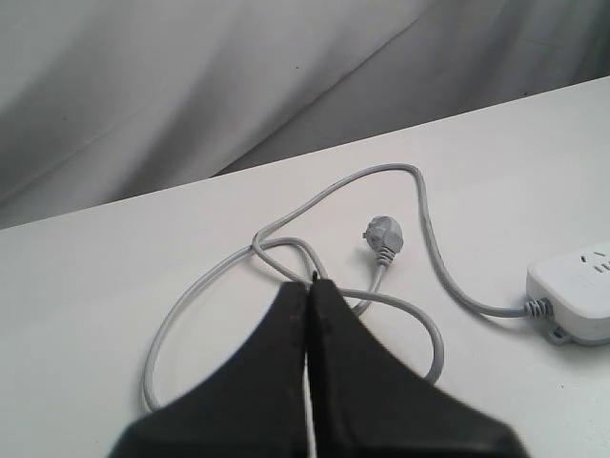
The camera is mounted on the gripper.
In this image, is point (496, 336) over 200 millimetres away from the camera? Yes
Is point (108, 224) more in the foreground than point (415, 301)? No
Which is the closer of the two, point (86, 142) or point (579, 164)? Point (579, 164)
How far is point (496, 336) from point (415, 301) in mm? 68 millimetres
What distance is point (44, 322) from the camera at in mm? 467 millimetres
